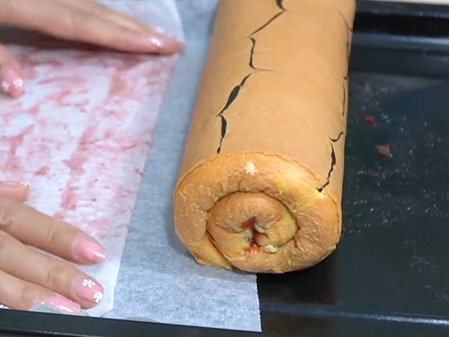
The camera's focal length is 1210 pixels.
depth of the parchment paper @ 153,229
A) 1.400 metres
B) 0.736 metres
B
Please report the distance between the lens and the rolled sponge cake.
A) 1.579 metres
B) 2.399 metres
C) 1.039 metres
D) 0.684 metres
D
